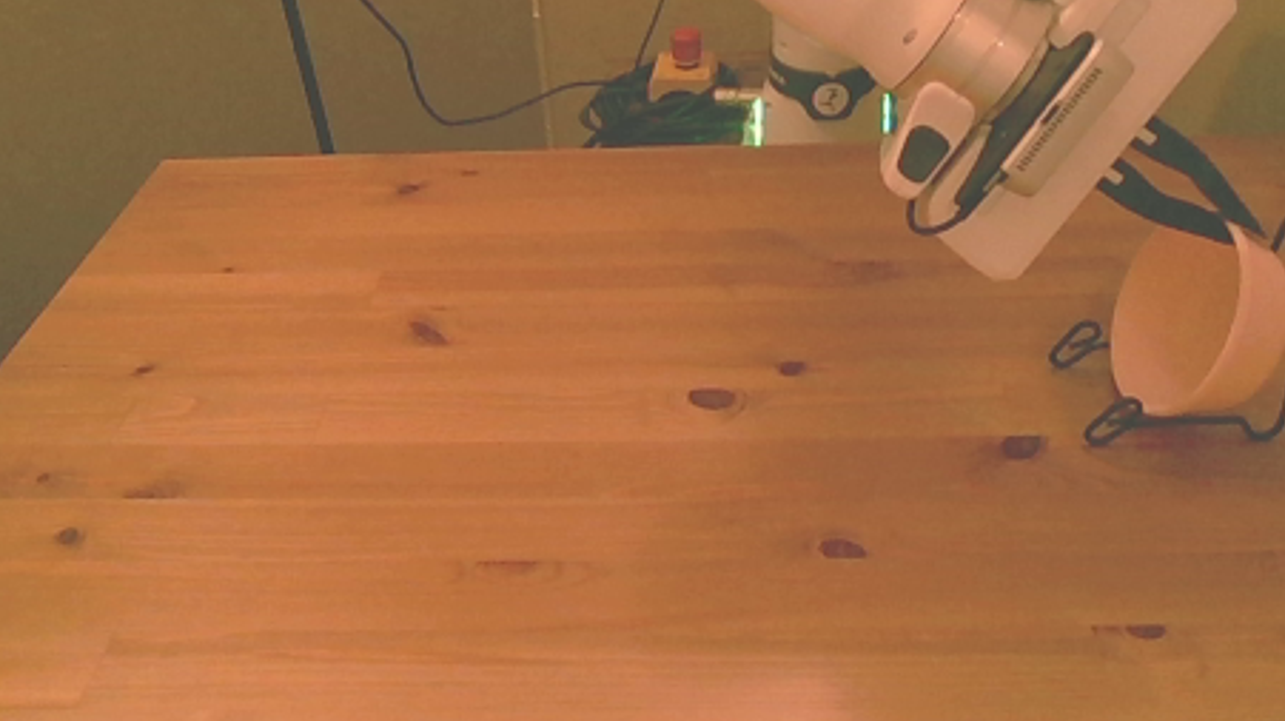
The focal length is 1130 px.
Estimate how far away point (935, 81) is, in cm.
59.4
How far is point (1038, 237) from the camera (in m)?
0.64
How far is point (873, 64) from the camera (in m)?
0.61
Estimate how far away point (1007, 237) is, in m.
0.64
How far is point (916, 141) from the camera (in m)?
0.61
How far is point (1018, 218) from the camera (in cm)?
63.3
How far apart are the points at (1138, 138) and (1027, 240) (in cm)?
8.0
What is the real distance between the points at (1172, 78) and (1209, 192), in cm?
7.1
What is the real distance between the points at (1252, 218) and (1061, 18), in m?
0.16
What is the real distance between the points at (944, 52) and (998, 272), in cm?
13.8
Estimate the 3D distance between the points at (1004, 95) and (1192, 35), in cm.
10.3
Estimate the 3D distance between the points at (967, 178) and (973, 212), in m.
0.02
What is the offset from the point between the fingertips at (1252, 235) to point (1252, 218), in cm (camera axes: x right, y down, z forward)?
-0.7, -0.9, -1.4
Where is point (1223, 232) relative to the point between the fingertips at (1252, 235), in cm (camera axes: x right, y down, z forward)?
-2.1, -0.2, -0.9
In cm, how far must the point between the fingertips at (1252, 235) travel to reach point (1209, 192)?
4.2
